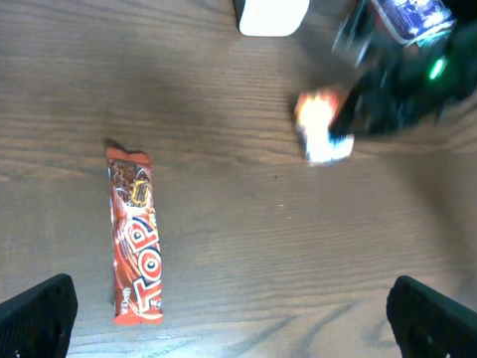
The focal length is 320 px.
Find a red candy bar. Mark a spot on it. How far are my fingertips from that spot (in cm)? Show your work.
Where the fingertips would meet: at (227, 294), depth ≈ 9.5 cm
Red candy bar: at (133, 239), depth ≈ 32.1 cm
Forward = object depth - fingertip depth = 32.1 - 9.5 = 22.6 cm
Right of the fingertips ≈ -9.6 cm
Down from the fingertips ≈ 2.5 cm
Distance = √(forward² + right² + down²) = √(22.6² + (-9.6)² + 2.5²) = 24.7 cm
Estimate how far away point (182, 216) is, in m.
0.362
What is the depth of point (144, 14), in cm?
41.2
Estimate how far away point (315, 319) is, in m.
0.373
